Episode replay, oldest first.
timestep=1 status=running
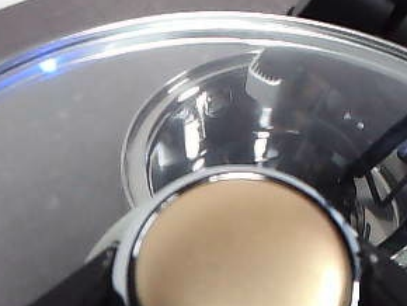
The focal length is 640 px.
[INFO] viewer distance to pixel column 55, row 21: 83 cm.
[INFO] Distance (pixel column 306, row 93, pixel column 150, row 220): 11 cm.
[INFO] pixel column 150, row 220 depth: 11 cm.
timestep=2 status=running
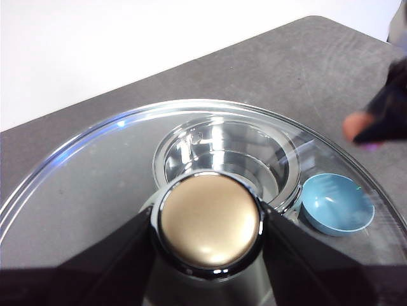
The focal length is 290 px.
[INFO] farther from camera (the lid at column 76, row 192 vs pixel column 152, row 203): The lid at column 76, row 192.
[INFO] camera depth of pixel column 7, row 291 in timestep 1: 19 cm.
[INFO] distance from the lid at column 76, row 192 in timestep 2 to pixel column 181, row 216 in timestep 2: 49 cm.
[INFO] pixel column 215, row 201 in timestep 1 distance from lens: 11 cm.
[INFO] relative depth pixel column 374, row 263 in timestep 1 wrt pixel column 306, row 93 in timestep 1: -9 cm.
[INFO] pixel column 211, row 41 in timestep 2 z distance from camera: 95 cm.
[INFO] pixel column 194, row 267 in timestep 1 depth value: 10 cm.
